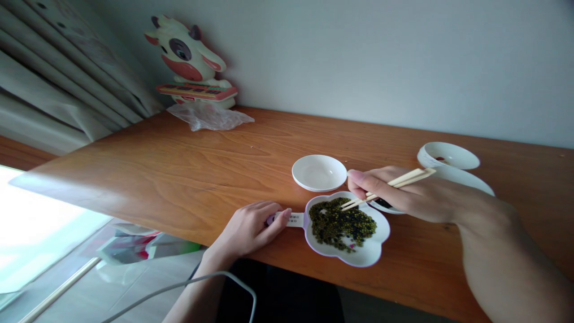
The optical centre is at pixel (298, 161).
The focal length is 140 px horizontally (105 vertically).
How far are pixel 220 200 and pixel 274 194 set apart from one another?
11.8 cm

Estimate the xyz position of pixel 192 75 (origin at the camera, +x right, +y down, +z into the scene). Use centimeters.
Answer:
(-36.1, -39.3, 47.7)

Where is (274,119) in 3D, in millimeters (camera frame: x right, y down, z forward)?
(-89, -220, 538)

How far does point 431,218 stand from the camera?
0.14 metres

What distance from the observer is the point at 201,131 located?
48.1 centimetres

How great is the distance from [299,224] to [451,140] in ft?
2.00

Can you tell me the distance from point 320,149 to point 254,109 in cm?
40.5

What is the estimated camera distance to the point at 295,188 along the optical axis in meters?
0.33

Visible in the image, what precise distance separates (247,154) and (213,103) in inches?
11.92

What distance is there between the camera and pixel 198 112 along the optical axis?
1.608ft

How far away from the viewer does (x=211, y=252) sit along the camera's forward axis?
0.690 feet

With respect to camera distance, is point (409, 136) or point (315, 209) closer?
point (315, 209)

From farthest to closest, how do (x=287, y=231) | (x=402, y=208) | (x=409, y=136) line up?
(x=409, y=136), (x=287, y=231), (x=402, y=208)

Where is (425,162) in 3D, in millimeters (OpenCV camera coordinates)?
(322, 1, 350)

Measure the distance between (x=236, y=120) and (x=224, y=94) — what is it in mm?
121

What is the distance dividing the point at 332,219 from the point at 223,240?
190 mm

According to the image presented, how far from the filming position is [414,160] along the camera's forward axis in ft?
1.32

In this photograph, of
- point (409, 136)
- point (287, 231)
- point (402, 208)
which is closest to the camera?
point (402, 208)

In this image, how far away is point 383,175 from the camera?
16.0 centimetres

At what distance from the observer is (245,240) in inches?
8.13

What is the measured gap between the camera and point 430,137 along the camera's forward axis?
47.7 cm
